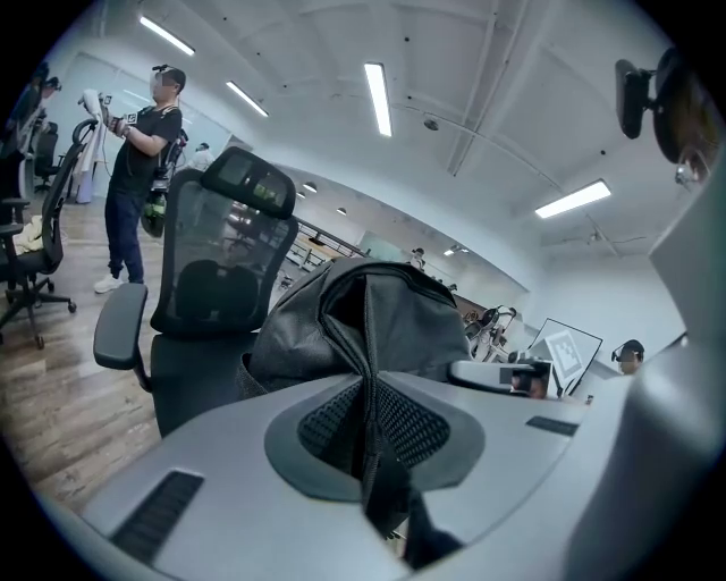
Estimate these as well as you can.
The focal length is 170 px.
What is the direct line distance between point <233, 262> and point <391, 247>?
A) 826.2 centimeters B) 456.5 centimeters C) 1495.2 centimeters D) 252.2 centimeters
B)
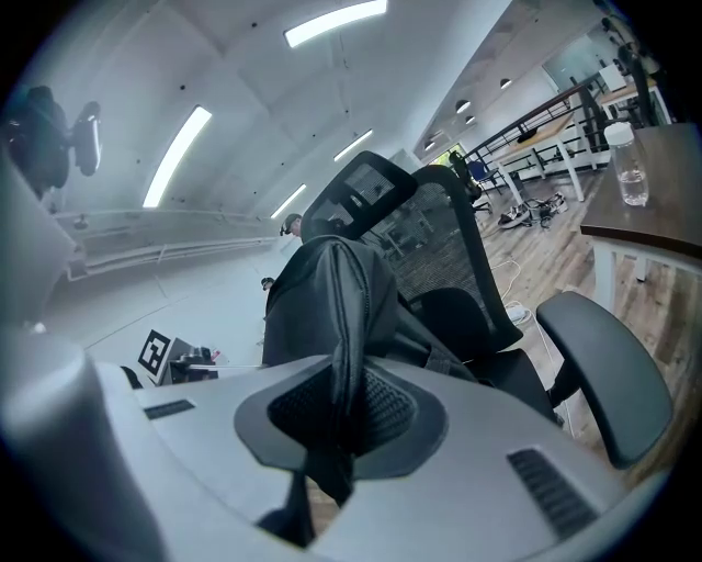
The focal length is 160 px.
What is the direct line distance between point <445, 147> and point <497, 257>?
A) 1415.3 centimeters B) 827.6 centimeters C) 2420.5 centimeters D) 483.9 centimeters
D)
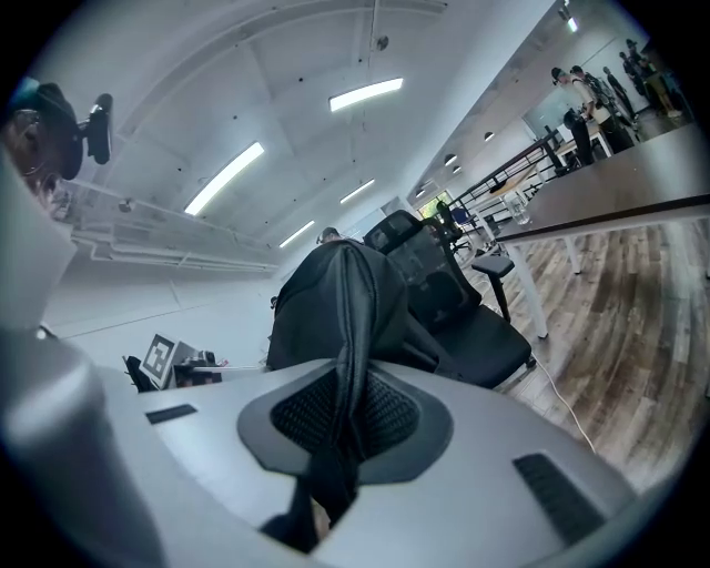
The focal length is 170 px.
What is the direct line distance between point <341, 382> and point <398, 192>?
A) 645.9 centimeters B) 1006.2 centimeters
A)
